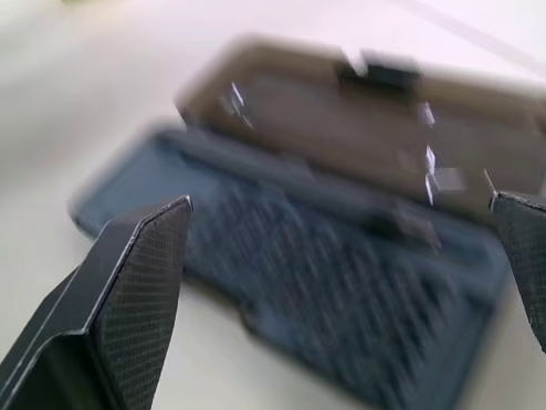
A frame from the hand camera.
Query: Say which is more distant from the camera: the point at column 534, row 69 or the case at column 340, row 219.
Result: The point at column 534, row 69 lies farther out.
